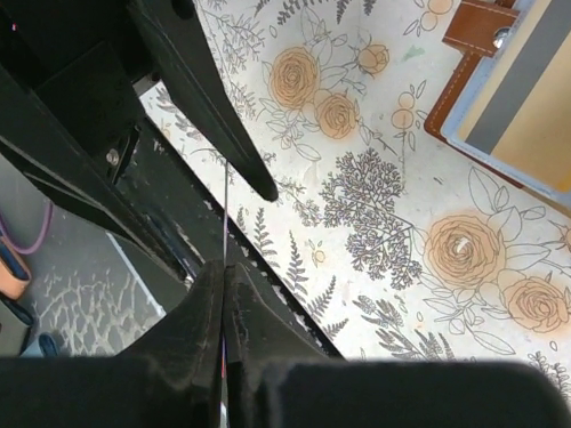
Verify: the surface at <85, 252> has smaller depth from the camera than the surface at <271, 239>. no
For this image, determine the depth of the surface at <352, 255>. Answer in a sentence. From where the picture was taken, the surface at <352, 255> is about 31.2 centimeters away.
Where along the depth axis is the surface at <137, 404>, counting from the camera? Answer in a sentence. Relative to the camera, the surface at <137, 404> sits at a depth of 3.2 centimeters.
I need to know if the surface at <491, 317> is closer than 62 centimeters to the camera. yes
